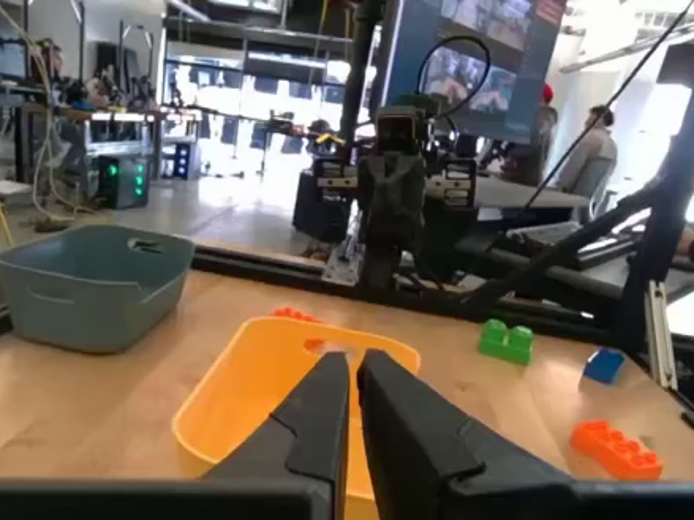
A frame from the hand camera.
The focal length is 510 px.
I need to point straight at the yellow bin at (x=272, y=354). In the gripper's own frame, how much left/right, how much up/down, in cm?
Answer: left 4.0cm, down 14.7cm
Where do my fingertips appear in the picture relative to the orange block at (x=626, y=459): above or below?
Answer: above
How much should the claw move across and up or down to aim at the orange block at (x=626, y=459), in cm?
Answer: right 25.5cm, down 22.1cm
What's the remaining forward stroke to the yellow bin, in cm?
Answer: ~29.7cm
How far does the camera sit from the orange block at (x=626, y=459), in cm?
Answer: ~42.1cm
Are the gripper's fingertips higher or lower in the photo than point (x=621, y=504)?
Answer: higher
